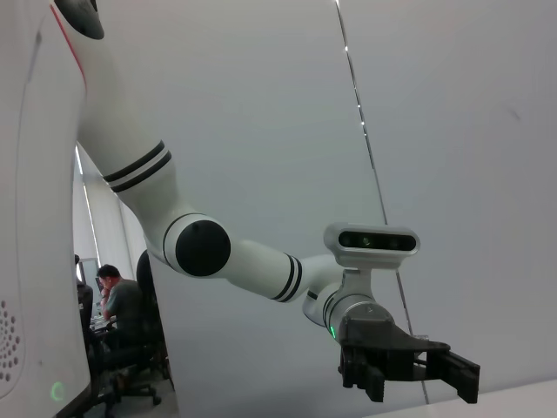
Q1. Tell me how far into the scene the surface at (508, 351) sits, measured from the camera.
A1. The depth of the surface at (508, 351) is 84.4cm.

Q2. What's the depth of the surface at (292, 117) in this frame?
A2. The estimated depth of the surface at (292, 117) from the camera is 86.7cm.

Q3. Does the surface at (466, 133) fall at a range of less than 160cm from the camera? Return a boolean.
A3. true

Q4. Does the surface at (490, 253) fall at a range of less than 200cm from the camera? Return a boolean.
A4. true

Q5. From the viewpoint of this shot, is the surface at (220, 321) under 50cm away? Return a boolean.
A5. false

